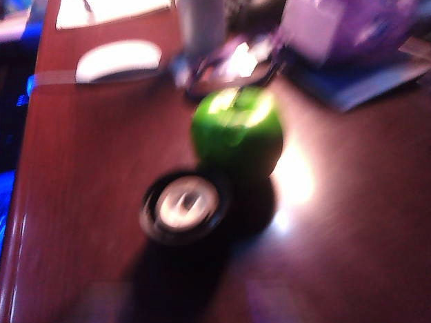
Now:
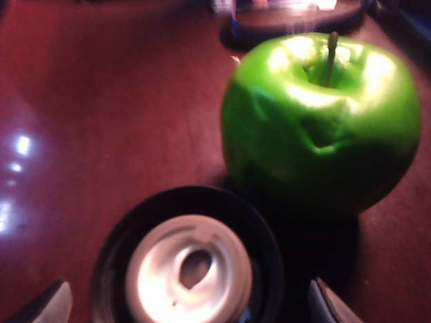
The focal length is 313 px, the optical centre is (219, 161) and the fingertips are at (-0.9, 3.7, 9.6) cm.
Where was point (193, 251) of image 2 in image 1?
[187, 194]
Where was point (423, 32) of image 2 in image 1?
[302, 84]
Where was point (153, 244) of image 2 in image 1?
[167, 193]
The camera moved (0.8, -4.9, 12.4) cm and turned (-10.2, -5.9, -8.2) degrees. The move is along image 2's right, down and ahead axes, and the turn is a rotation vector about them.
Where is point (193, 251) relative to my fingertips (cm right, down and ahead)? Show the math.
Match in image 1: (187, 194)
Lens distortion: small
Corrected for the turn = (187, 194) rotated by (10.2, 5.9, 8.2) degrees = (219, 136)
Shift in y = 136 − 251 = -115 px
Pixels from centre = 136 − 161 = -25 px
Depth = (focal length × move down − pixels from centre × move ahead) ÷ shift = (313 × (-4.9) − (-25) × 12.4) ÷ (-115) = (-1533.7 − (-310)) ÷ (-115) = -1223.7 ÷ (-115) = 10.6 cm
Right of the camera = (x − centre x) × depth ÷ focal length = (193 − 219) × 10.6 ÷ 313 = -0.9 cm
Down from the camera = (y − centre y) × depth ÷ focal length = (251 − 161) × 10.6 ÷ 313 = 3.0 cm
Offset = (right, down, depth) − fingertips = (-0.9, 3.0, 10.6) − (-0.9, 3.7, 9.6) = (0.0, -0.7, 1.0) cm
Between the fingers? maybe
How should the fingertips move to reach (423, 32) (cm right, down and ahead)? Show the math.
Match in image 1: (302, 84)
Lens distortion: small
Corrected for the turn = (302, 84) rotated by (10.2, 5.9, 8.2) degrees = (359, 34)
Shift in x = 359 − 423 = -64 px
Pixels from centre = 359 − 219 = 140 px
Depth = (focal length × move right − pixels from centre × move ahead) ÷ shift = (313 × 0.8 − 140 × 12.4) ÷ (-64) = (250.4 − 1736) ÷ (-64) = -1485.6 ÷ (-64) = 23.2 cm
Right of the camera = (x − centre x) × depth ÷ focal length = (423 − 219) × 23.2 ÷ 313 = 15.1 cm
Down from the camera = (y − centre y) × depth ÷ focal length = (32 − 161) × 23.2 ÷ 313 = -9.6 cm
Offset = (right, down, depth) − fingertips = (15.1, -9.6, 23.2) − (-0.9, 3.7, 9.6) = (16.0, -13.3, 13.6) cm
Between the fingers? no
